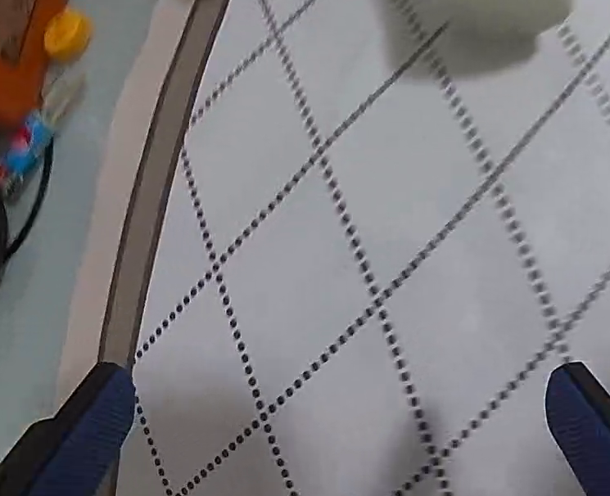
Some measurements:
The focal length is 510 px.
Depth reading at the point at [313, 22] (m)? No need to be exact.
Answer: 0.21 m
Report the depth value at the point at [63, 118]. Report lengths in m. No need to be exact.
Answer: 0.25 m
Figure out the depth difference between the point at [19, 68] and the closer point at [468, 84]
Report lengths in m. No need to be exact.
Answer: 0.06 m
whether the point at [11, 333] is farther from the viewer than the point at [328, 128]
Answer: yes
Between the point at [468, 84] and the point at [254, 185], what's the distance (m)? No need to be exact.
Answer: 0.10 m
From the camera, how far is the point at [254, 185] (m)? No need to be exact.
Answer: 0.20 m
